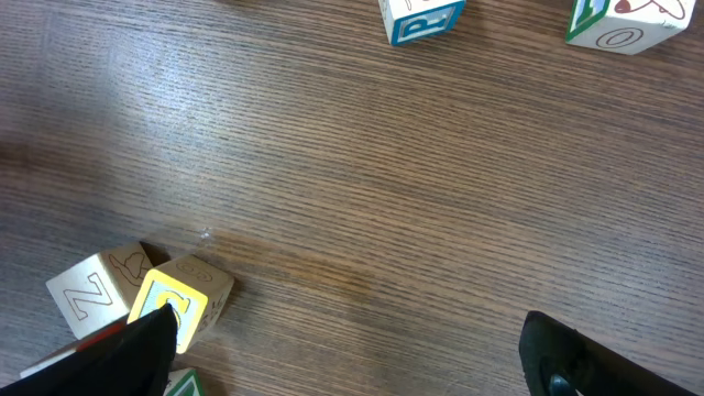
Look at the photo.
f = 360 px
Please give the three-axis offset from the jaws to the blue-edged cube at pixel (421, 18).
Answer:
right 2.9 cm, up 7.7 cm and forward 9.1 cm
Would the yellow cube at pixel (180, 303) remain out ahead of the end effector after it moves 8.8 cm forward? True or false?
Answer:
false
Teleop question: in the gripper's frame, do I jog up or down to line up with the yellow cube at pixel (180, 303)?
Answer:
down
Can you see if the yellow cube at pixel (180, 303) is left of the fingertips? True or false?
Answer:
true
